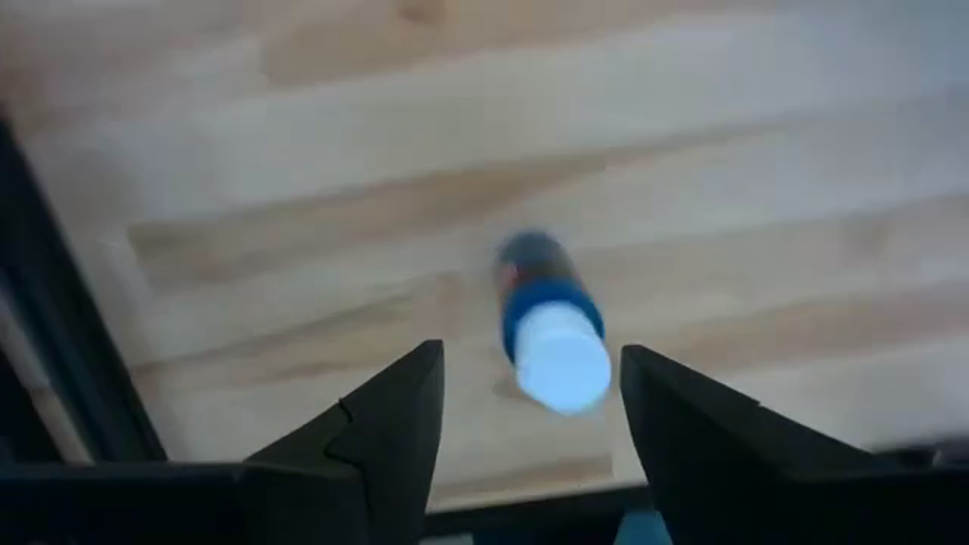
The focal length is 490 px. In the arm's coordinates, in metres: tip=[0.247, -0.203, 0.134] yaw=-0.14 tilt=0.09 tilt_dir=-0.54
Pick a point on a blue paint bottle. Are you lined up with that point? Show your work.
Blue paint bottle: pixel (553, 330)
Where the gripper would land: (489, 216)
Offset right in the picture ≈ 0.011 m
Offset up in the picture ≈ -0.009 m
Picture right, in the arm's axes = (cos(yaw), sin(yaw)) = (cos(-0.14), sin(-0.14)) = (0.990, -0.140)
Picture up, in the arm's axes = (-sin(yaw), cos(yaw)) = (0.140, 0.990)
Move = offset right × picture right + offset up × picture up = 0.011 × (0.990, -0.140) + (-0.009) × (0.140, 0.990) = (0.010, -0.010) m
Target = tip + move = (0.247, -0.203) + (0.010, -0.010) = (0.257, -0.213) m
Distance to move = √(0.010² + (-0.010)²) = 0.014 m
Lined up (within 0.02 m)? 0.014 < 0.02, so yes
